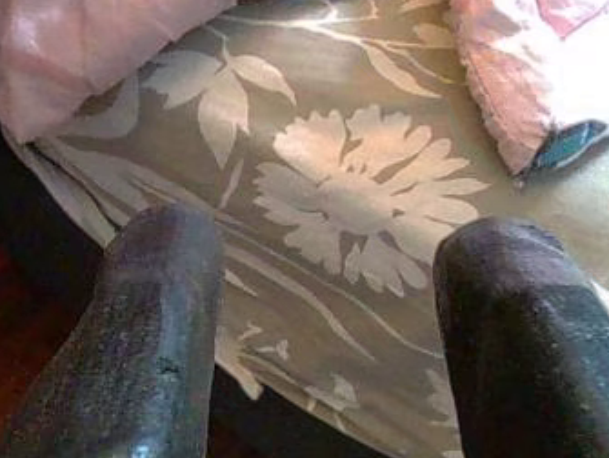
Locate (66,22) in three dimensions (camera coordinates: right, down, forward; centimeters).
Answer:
(-12.3, -10.6, 37.3)

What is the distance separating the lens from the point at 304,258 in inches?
16.13

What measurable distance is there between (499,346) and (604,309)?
0.011 meters

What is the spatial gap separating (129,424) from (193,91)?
0.356 meters

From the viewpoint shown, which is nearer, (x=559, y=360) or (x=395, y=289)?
(x=559, y=360)

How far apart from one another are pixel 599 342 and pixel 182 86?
35.6cm

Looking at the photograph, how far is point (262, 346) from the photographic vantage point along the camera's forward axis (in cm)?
49.5

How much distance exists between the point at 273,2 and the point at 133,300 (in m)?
0.347

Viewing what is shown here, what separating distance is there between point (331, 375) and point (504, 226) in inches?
14.85

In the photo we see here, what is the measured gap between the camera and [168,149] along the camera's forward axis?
426 mm

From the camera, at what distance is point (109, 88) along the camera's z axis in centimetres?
39.9

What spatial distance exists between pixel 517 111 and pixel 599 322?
0.886ft

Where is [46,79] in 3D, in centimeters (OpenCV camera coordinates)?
(-13.7, -7.9, 38.4)

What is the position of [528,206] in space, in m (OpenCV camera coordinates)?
(0.103, -0.010, 0.341)

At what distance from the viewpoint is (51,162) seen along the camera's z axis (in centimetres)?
53.8

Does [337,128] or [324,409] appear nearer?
[337,128]

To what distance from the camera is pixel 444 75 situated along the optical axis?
373 millimetres

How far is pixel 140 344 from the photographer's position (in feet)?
0.211

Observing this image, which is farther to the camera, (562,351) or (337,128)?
(337,128)

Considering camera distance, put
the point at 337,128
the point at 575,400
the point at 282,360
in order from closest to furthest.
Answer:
the point at 575,400 < the point at 337,128 < the point at 282,360

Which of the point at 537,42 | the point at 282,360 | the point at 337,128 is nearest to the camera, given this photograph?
the point at 537,42

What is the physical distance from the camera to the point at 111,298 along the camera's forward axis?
0.233 ft

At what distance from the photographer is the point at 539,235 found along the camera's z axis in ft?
0.311
